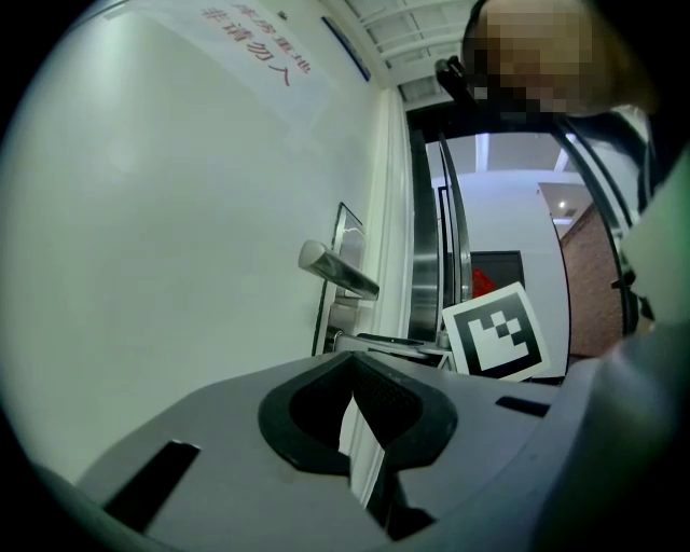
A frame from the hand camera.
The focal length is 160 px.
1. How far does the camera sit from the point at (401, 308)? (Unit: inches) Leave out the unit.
12.2
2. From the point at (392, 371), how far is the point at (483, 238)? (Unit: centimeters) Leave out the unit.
375.9
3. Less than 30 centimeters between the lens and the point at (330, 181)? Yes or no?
yes
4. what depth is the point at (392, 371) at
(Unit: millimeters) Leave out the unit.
77
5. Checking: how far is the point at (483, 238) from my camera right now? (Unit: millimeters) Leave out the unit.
2607
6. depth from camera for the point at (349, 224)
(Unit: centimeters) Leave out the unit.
24.0
